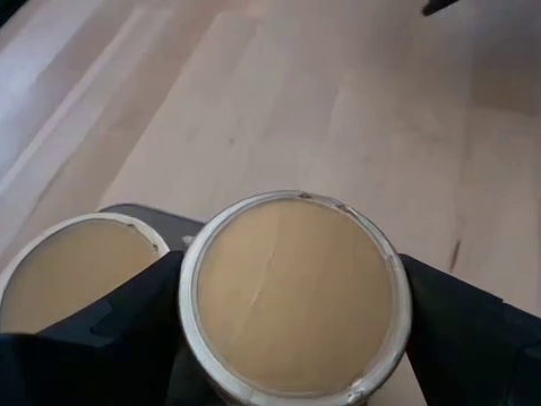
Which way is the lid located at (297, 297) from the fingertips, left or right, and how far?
0.1in to the right.
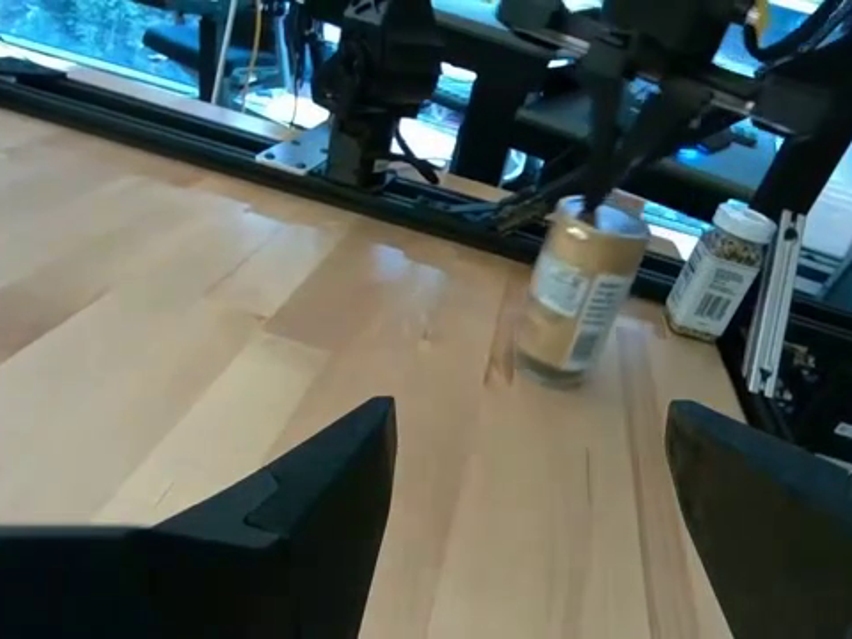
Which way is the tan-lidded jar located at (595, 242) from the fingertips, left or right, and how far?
2.5in to the right.
